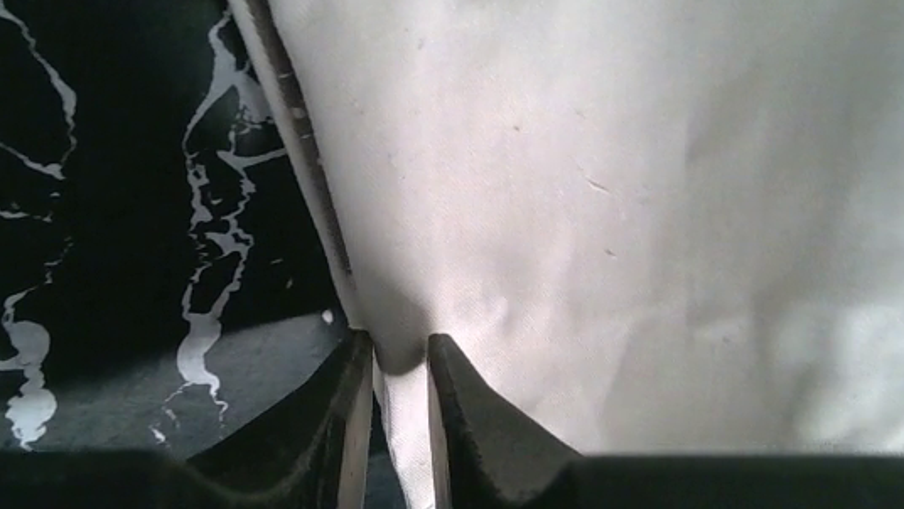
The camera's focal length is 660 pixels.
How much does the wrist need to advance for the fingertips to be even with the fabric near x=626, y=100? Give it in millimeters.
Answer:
40 mm
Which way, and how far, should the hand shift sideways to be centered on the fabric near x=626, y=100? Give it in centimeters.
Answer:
Right 5.0 cm
